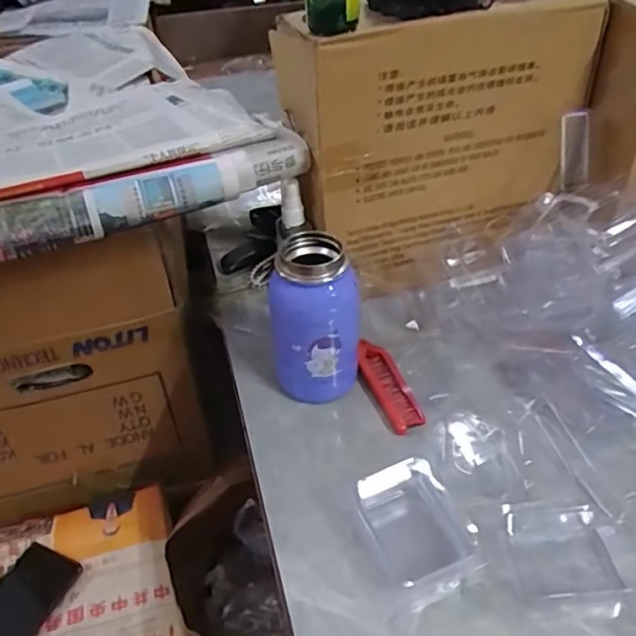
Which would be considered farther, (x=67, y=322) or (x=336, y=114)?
(x=67, y=322)

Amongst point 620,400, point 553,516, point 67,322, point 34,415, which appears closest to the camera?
point 553,516

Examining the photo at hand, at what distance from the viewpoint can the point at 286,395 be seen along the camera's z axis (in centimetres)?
53.1

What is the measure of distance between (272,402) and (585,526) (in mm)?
271

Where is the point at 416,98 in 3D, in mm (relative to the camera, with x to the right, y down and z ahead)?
(88, -197, 518)

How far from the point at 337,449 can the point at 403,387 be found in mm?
84

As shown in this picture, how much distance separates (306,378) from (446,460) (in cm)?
13.5

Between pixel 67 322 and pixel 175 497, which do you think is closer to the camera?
pixel 67 322

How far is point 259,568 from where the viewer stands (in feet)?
2.587

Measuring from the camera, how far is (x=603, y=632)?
36.5 cm

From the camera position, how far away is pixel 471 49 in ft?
1.657

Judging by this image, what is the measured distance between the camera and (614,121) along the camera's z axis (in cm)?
55.3

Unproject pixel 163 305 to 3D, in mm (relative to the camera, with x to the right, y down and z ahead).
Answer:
(-171, -14, 642)

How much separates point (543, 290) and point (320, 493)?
28.0 cm

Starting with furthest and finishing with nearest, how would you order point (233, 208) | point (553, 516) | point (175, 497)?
point (175, 497) > point (233, 208) > point (553, 516)

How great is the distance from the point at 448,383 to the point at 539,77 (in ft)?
0.985

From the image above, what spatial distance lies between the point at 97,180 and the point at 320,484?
317mm

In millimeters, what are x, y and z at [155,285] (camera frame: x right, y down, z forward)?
(-174, -35, 620)

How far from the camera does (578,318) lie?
0.513 m

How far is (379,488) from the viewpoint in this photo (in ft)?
1.399

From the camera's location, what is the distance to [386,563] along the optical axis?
0.405 meters

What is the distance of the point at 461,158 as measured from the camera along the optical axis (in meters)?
0.572

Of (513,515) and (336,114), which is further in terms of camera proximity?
(336,114)
